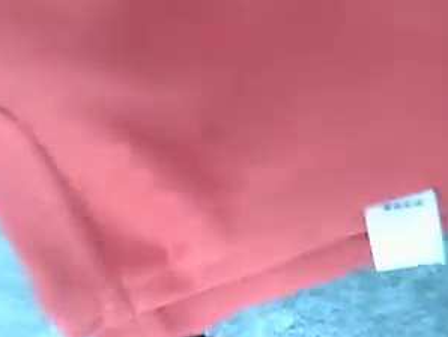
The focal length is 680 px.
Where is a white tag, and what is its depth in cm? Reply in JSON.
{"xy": [403, 232], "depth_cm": 16.0}
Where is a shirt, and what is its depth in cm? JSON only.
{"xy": [295, 62], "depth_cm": 14.0}
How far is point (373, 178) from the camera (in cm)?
15.7
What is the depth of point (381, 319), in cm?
18.2
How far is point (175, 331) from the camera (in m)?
0.18
